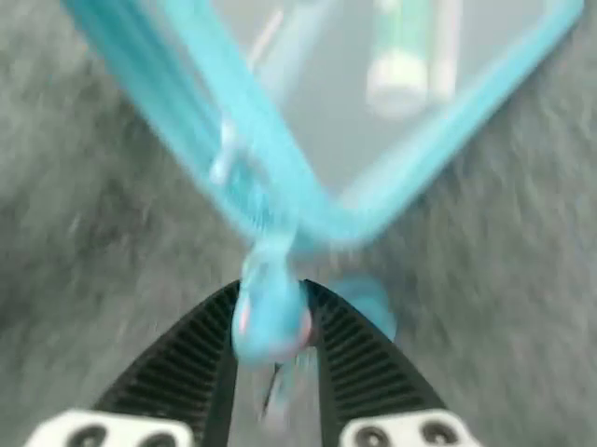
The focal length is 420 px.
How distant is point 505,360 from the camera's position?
0.21m

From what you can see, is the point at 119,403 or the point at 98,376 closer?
the point at 119,403

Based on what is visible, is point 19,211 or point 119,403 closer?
point 119,403

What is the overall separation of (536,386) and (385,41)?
185mm

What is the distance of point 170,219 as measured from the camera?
7.50 inches

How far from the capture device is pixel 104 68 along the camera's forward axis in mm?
188

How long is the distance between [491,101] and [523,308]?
0.10 metres

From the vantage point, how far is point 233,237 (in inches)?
7.62

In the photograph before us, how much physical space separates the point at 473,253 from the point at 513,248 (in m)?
0.02

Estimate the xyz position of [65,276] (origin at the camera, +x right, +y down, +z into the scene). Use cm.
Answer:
(-10.7, 2.3, 18.7)

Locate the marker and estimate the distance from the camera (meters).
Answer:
(400, 56), 0.201 meters

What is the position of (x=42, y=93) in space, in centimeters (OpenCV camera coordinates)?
(-11.6, -5.7, 18.5)

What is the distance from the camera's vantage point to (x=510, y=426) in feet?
0.69

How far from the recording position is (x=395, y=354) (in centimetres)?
9.7

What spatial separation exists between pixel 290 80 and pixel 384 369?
0.14 m

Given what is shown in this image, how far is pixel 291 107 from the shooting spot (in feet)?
0.64

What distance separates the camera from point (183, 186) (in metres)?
0.19

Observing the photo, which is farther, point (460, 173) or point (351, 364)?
point (460, 173)
